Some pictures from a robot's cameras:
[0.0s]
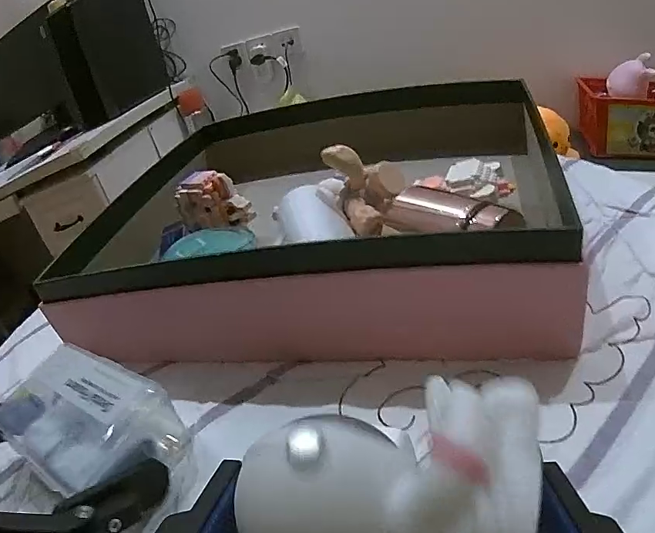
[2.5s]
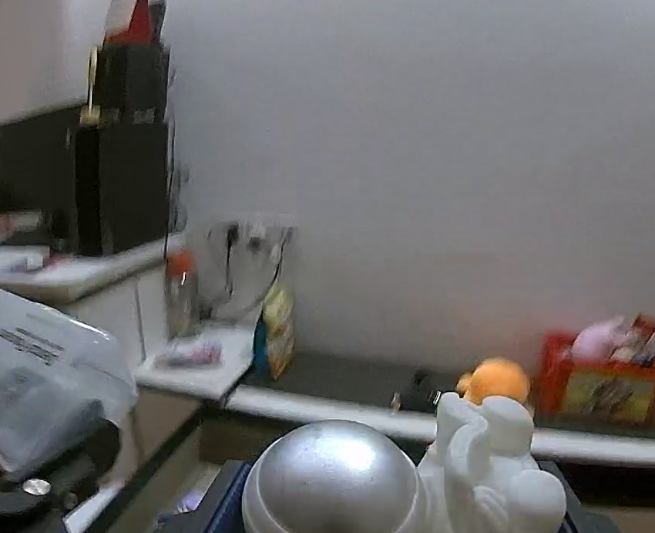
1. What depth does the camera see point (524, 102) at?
I'd estimate 1136 millimetres.
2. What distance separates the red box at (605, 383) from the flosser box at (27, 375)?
Best guess: 1204 millimetres.
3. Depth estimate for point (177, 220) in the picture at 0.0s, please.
The camera is 369 millimetres from point (177, 220) in the picture at 0.0s.
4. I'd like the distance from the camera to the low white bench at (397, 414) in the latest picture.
It's 1063 millimetres away.
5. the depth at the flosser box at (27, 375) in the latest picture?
The flosser box at (27, 375) in the latest picture sits about 137 millimetres away.
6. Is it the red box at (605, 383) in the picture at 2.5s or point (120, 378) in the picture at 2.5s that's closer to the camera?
I'd say point (120, 378) in the picture at 2.5s.
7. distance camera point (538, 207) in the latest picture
It's 1180 millimetres away.
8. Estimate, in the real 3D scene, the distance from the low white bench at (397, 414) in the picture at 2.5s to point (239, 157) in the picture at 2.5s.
roughly 847 millimetres
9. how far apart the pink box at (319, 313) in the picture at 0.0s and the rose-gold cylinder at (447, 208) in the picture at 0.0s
Approximately 70 millimetres.
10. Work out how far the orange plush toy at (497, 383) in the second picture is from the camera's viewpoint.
Its depth is about 1011 millimetres.
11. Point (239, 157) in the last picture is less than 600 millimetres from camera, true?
No
